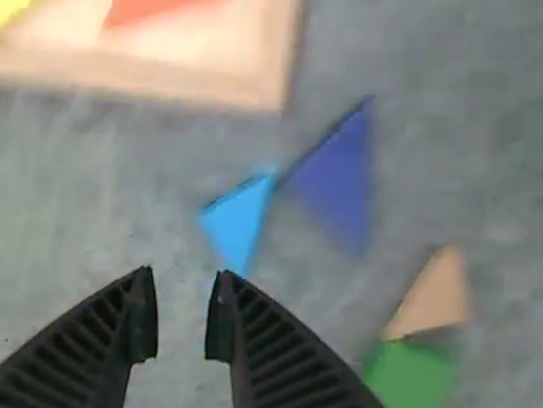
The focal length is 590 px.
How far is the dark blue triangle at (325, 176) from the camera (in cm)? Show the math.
Actual size ≈ 3.2 cm
Edges: (288, 176), (370, 176)
Size in pixels = 370 - 288 = 82 px
Depth = focal length * actual size / size in pixels = 590 * 3.2 / 82 = 23.0 cm
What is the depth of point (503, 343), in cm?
25.9
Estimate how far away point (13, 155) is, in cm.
23.7
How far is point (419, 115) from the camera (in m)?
0.23
